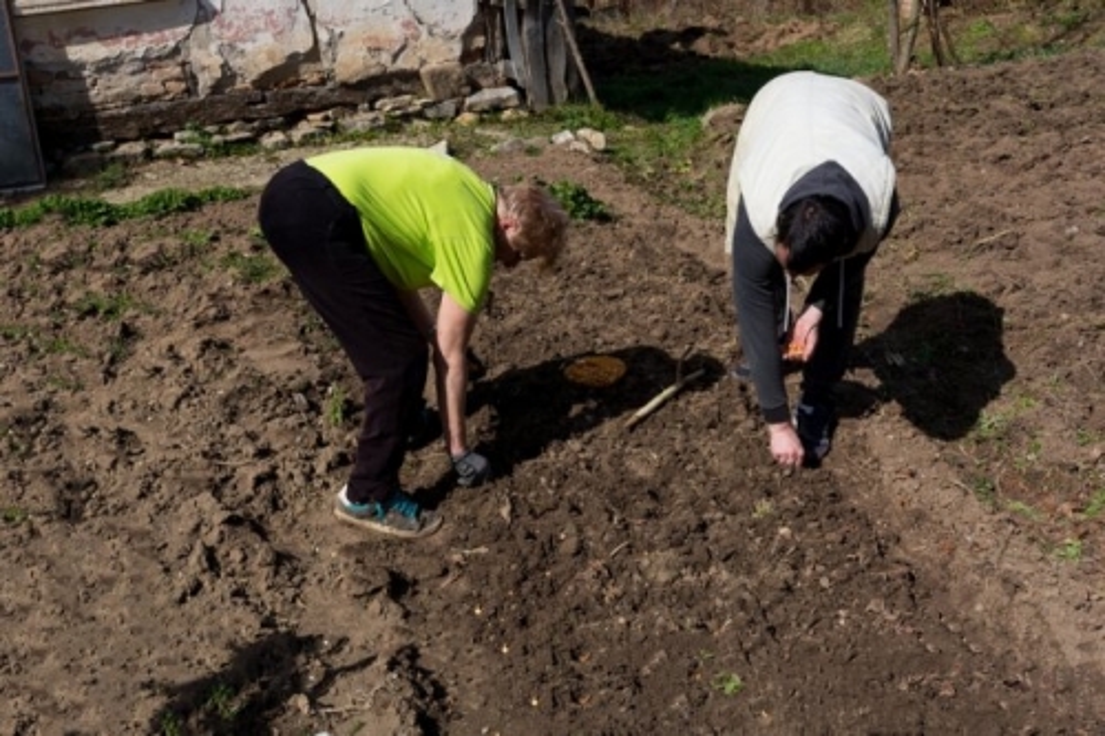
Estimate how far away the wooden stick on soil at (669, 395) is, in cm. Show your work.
Edge pixels: (623, 426), (702, 368)
True size ≈ 41.9 cm
Size in the image = √((702 - 623)² + (426 - 368)²) = 98 px
Focal length ≈ 1250 px
Distance from the camera = focal length × true size / size in the image = 1250 × 41.9 / 98 = 534.4 cm
